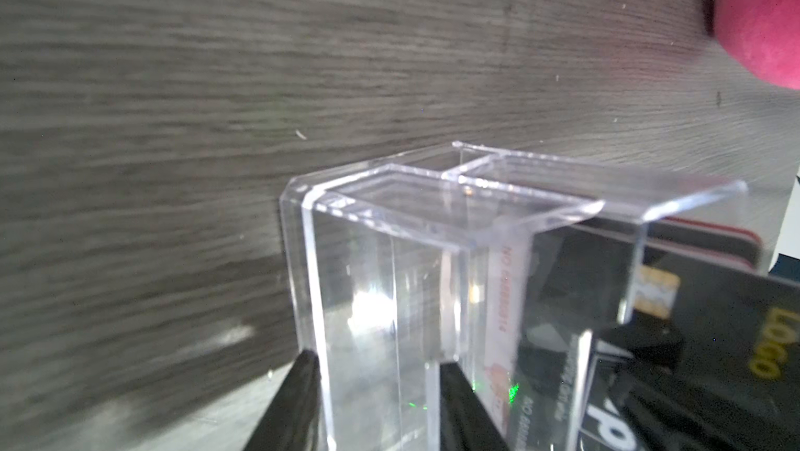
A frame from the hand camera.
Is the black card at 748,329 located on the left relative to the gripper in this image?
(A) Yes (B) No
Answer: (B)
